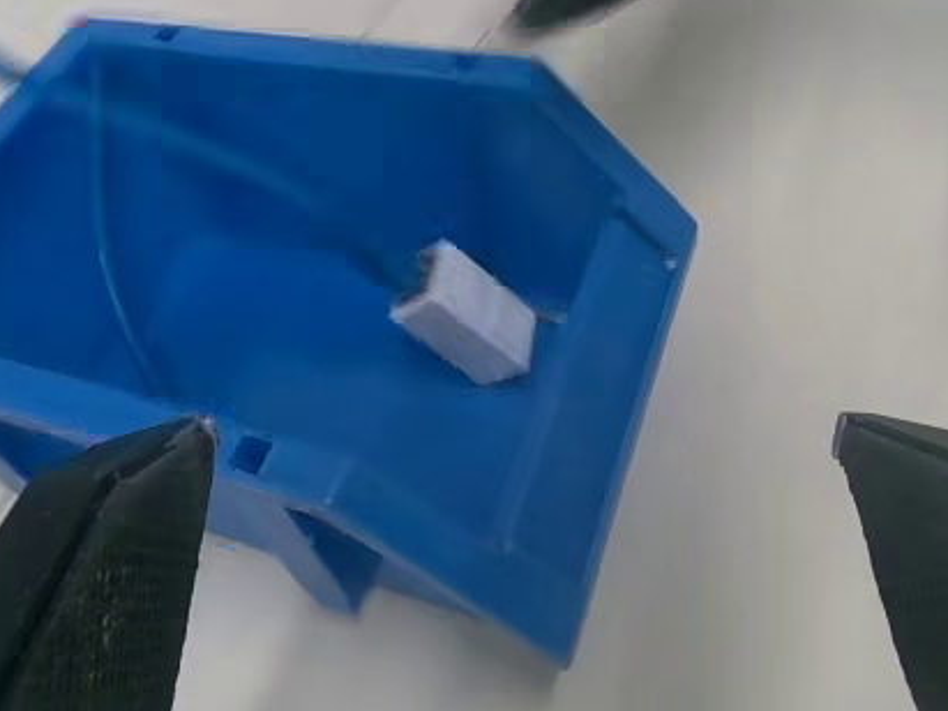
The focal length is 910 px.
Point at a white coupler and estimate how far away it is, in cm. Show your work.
Position in the image: (464, 310)
Endpoints: (443, 357), (497, 282)
Apparent size = √((497 - 443)² + (357 - 282)²) = 92 px
True size ≈ 2.5 cm
Distance = focal length · true size / apparent size = 910 · 2.5 / 92 = 24.7 cm
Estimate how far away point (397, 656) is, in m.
0.22
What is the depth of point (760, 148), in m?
0.30
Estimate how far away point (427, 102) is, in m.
0.23
